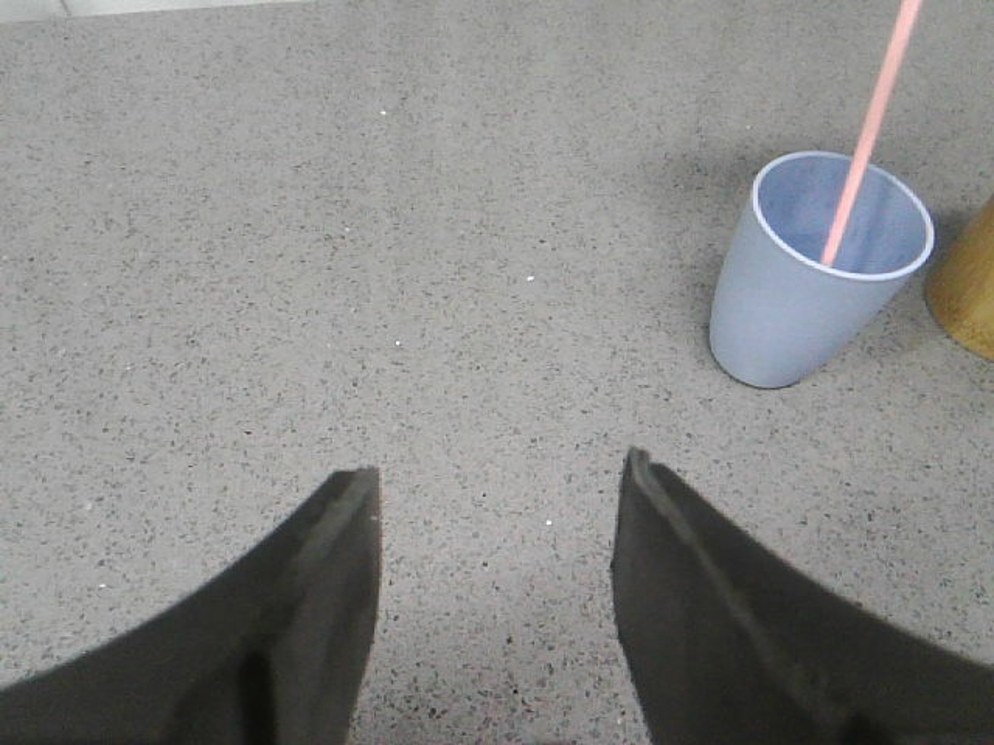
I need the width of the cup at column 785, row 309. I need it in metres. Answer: It measures about 0.073 m.
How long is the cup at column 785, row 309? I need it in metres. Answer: About 0.115 m, I think.
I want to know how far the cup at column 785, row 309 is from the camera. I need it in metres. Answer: Estimated at 0.338 m.
